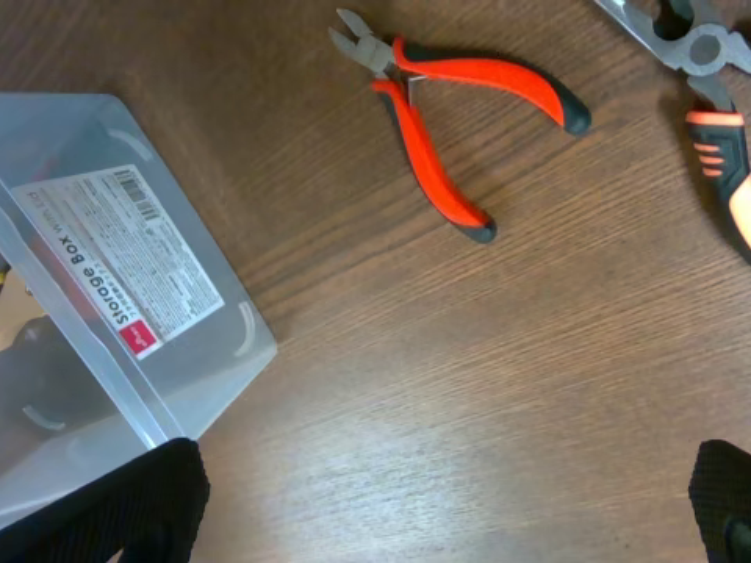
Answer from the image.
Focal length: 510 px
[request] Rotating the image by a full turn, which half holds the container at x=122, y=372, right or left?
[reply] left
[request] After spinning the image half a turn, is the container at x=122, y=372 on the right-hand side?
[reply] yes
